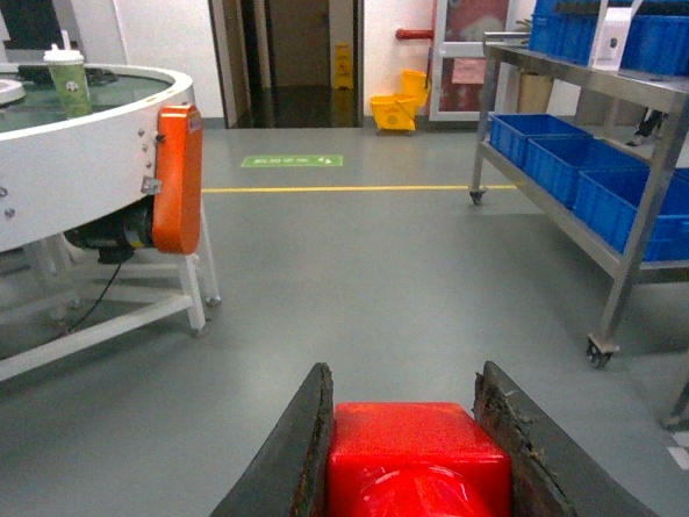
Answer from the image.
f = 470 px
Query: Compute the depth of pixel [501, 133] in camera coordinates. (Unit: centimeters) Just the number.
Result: 243.3
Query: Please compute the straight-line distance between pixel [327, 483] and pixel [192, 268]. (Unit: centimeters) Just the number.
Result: 167.7
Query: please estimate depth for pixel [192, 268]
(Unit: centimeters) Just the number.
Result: 166.9
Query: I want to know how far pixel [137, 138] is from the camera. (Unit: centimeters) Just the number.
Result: 131.1
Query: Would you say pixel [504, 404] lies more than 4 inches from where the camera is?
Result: No
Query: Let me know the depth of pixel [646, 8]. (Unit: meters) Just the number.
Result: 1.601
